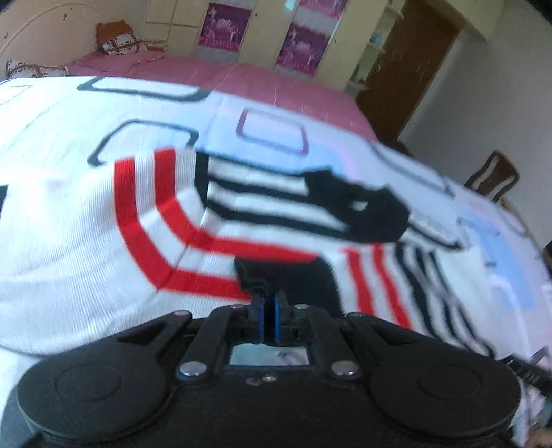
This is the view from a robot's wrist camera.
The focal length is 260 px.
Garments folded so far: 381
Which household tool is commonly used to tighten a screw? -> A screwdriver is commonly used to tighten a screw.
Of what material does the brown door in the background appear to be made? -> The brown door appears to be made of wood.
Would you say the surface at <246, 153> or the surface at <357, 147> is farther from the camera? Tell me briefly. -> The surface at <357, 147> is farther.
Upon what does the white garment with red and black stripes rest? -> The garment rests on a pale surface patterned with rounded rectangular outlines.
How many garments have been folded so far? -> A total of 381 garments have been folded so far.
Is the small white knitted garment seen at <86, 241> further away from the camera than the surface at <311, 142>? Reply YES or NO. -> NO.
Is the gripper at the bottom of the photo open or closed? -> The gripper appears to be closed.
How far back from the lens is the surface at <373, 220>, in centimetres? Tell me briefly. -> Roughly 27.6 cm from the viewpoint.
